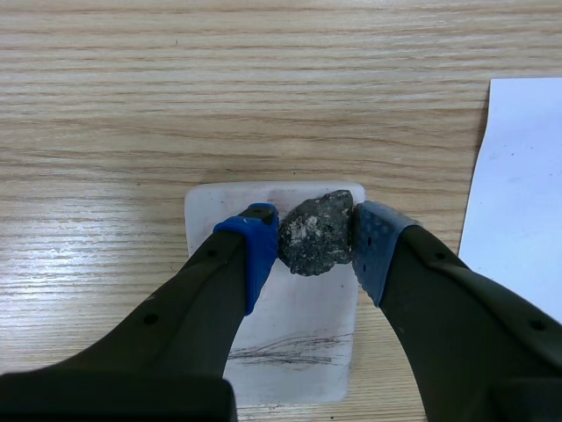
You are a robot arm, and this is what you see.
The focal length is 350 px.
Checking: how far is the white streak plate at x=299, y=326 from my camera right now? 14.0 centimeters
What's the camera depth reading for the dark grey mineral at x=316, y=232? 13.1 centimeters
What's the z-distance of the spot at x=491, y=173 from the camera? 13.0 centimeters
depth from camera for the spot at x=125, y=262 14.1 centimeters
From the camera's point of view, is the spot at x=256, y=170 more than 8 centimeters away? yes
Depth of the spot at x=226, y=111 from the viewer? 12.0 centimeters
